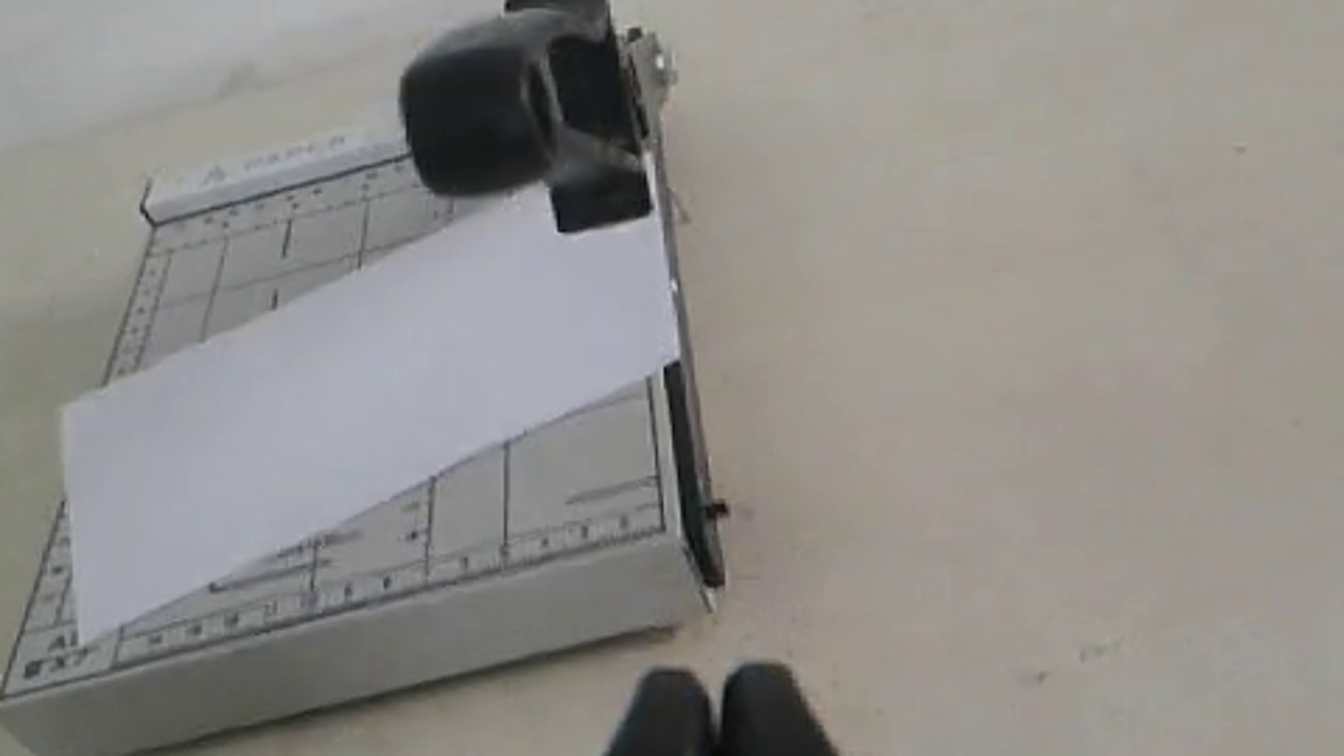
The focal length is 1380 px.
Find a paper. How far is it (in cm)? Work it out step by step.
Position in the image: (292, 421)
Edge pixels: (72, 525), (662, 248)
Apparent span = sqrt((662 - 72)**2 + (525 - 248)**2) = 652 px
Physical span ~ 17.9 cm
Distance from the camera = focal length * physical span / apparent span = 1380 * 17.9 / 652 = 37.9 cm
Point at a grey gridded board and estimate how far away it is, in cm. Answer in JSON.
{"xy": [541, 547], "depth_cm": 32.9}
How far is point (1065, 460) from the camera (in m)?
0.355
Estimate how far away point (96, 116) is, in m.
0.631
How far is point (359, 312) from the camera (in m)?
0.415
